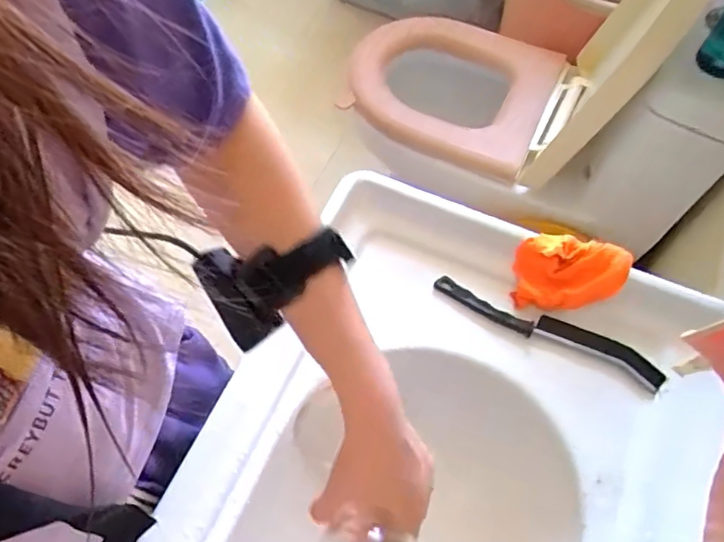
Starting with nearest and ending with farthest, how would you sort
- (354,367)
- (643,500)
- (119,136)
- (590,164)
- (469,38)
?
(119,136)
(354,367)
(643,500)
(590,164)
(469,38)

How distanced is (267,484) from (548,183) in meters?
0.742

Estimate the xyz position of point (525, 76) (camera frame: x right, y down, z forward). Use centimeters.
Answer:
(36.0, -42.8, 125.1)

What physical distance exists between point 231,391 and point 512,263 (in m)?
0.302

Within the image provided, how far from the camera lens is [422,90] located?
1318 mm

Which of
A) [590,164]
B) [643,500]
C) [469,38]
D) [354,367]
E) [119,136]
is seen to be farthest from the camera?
[469,38]

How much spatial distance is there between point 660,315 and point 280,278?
0.401m

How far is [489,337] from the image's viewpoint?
1.856 feet

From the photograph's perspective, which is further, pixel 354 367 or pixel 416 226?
pixel 416 226

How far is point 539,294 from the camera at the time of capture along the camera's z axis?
566mm

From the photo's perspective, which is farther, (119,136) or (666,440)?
(666,440)

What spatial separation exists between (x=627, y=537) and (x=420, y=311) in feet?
0.879

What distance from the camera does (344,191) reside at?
0.620 metres

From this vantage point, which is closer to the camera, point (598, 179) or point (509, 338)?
point (509, 338)

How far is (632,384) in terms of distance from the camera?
1.772ft

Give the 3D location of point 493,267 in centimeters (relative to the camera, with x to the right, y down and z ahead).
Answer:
(13.5, -0.3, 58.3)

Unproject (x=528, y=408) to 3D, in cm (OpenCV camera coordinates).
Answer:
(15.8, 13.0, 54.0)

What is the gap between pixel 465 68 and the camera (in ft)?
3.994

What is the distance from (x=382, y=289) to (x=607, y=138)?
56.3 centimetres

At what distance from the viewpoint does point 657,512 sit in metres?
0.482

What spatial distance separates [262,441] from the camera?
1.704 feet

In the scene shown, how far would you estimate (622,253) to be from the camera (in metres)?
0.539

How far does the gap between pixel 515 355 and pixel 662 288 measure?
0.157 meters
